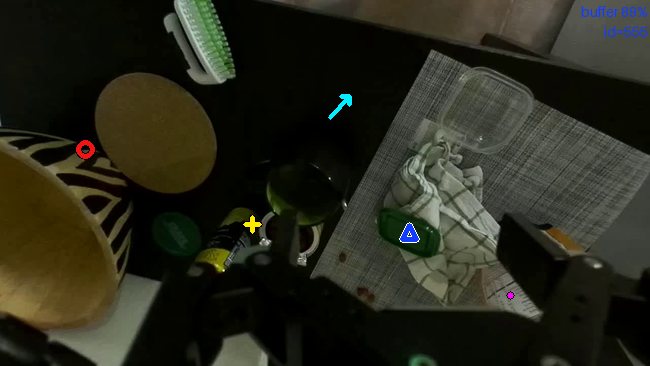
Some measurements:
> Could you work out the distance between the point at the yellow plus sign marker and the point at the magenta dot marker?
roughly 357 millimeters
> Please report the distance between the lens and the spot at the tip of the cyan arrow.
Roughly 477 millimeters from the viewpoint.
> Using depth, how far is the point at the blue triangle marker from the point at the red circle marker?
It's about 456 millimeters.
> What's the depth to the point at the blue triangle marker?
498 millimeters from the camera.
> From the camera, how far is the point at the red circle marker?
Depth: 514 millimeters.
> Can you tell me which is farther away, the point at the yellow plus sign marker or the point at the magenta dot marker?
The point at the yellow plus sign marker is further away.
